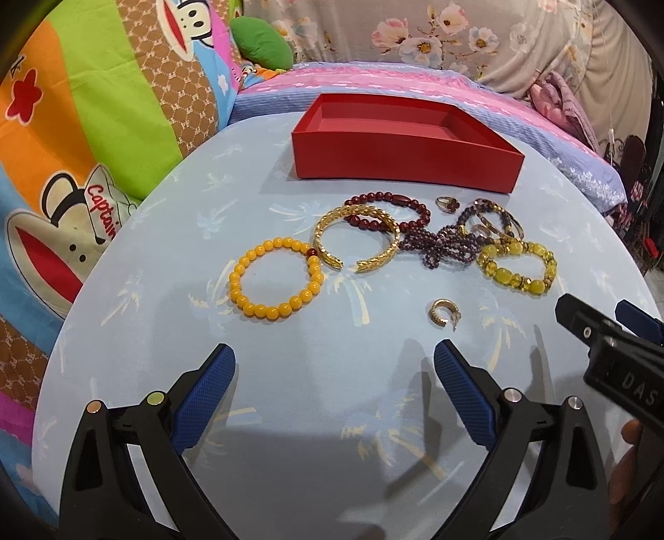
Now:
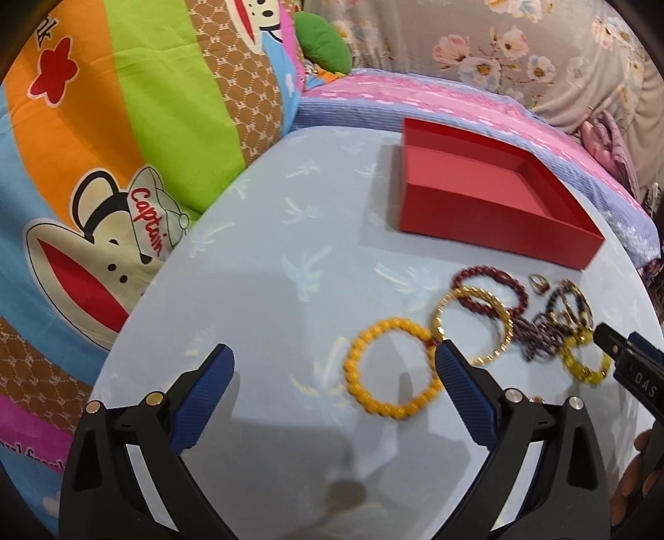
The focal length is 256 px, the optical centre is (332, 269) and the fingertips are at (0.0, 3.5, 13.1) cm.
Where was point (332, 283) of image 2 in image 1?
[231, 223]
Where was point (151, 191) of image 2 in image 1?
[104, 187]
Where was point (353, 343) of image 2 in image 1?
[238, 261]
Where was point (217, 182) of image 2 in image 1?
[157, 173]
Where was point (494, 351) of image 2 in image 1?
[380, 255]
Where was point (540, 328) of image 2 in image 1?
[444, 236]
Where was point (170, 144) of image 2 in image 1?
[116, 145]
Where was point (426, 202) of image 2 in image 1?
[313, 146]
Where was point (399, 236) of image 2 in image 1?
[298, 183]
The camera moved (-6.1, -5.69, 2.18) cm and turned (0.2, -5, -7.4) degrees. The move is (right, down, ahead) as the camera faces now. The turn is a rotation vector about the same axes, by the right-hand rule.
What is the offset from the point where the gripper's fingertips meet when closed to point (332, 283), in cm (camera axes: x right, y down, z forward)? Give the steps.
Same point in image 1: (231, 223)
Lens distortion: too large to triangulate
Depth by eye ≈ 18.5 cm
Right of the camera = (x - centre x) × depth / focal length = (332 - 332) × 18.5 / 256 = 0.0 cm
Down from the camera = (y - centre y) × depth / focal length = (283 - 269) × 18.5 / 256 = 1.0 cm
Offset = (right, down, depth) - fingertips = (0.0, 1.0, 18.5) - (0.0, 3.5, 13.1) = (0.0, -2.5, 5.4) cm
Would the fingertips close on that exact spot? no
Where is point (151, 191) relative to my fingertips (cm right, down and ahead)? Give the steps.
Same point in image 1: (104, 187)
Lens distortion: too large to triangulate
Depth by eye ≈ 22.4 cm
Right of the camera ≈ -20.3 cm
Down from the camera ≈ -8.8 cm
Offset = (right, down, depth) - fingertips = (-20.3, -8.8, 22.4) - (0.0, 3.5, 13.1) = (-20.3, -12.3, 9.3) cm
Would the fingertips close on that exact spot? no
